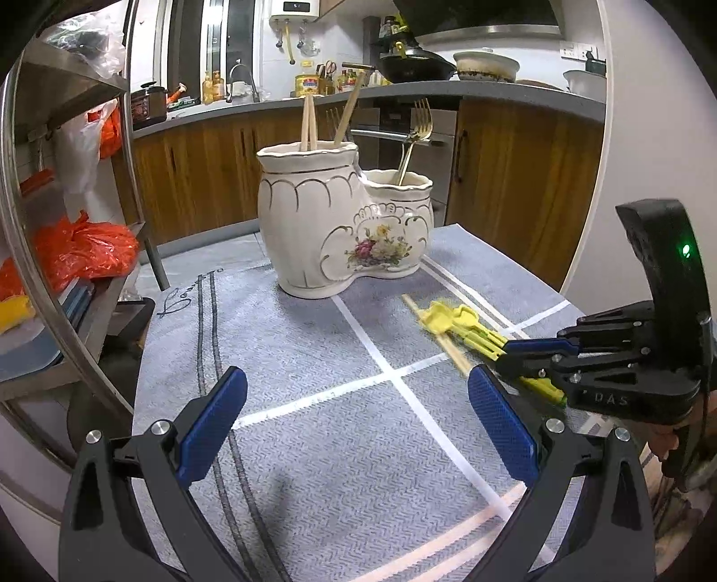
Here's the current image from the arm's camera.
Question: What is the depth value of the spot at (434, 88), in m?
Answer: 0.584 m.

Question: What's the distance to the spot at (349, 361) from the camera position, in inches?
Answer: 7.7 in.

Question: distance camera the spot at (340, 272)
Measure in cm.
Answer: 24.5 cm.

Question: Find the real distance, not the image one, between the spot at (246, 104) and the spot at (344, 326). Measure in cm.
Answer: 148.3 cm.

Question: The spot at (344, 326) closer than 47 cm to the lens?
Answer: Yep.

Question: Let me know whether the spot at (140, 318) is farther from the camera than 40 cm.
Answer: Yep.

